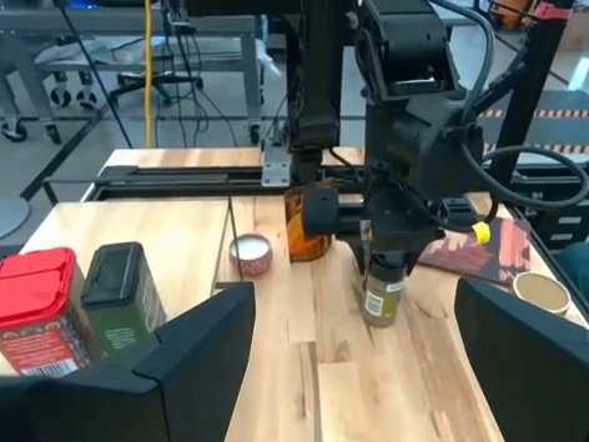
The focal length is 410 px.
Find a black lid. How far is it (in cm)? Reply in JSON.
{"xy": [112, 276], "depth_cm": 26.4}
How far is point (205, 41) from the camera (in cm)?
214.7
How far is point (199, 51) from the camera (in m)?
2.124
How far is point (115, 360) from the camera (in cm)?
6.3
